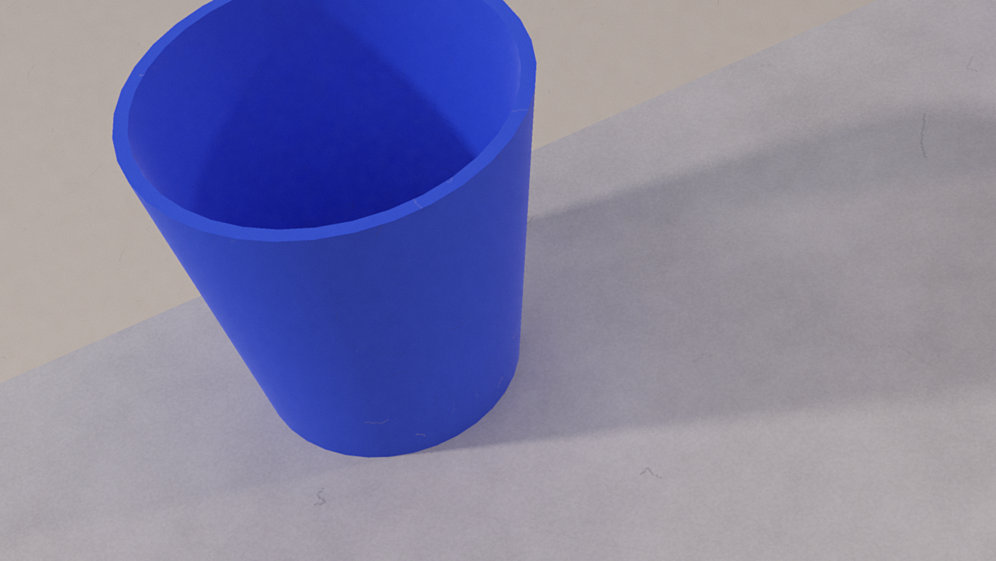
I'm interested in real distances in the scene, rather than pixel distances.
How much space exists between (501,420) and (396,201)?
5.8cm

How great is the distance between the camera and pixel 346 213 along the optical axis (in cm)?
38.6

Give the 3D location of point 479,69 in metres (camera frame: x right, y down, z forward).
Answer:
(-0.004, -0.043, 0.349)

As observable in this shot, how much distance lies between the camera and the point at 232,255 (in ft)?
1.00

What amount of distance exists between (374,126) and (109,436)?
0.09 metres

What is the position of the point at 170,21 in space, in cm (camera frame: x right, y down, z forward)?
(-30.3, -23.9, 156.6)

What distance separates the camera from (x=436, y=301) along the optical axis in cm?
32.1

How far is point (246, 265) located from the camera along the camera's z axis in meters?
0.31

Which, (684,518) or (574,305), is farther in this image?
(574,305)

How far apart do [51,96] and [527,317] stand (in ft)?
3.97

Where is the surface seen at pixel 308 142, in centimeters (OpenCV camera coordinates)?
(-4.2, -3.0, 37.3)

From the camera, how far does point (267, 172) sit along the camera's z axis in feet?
1.21

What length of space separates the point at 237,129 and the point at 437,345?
0.07 metres

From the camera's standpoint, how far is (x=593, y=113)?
1402 mm

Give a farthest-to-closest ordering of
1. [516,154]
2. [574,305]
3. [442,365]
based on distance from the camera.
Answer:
[574,305], [442,365], [516,154]

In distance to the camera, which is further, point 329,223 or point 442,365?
point 329,223

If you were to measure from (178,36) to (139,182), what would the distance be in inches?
1.70

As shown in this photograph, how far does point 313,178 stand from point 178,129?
41mm

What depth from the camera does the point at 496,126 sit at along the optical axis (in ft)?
1.15

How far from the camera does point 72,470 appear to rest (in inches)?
14.51

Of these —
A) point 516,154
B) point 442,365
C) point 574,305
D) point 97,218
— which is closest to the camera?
point 516,154

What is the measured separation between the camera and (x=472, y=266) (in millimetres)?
321
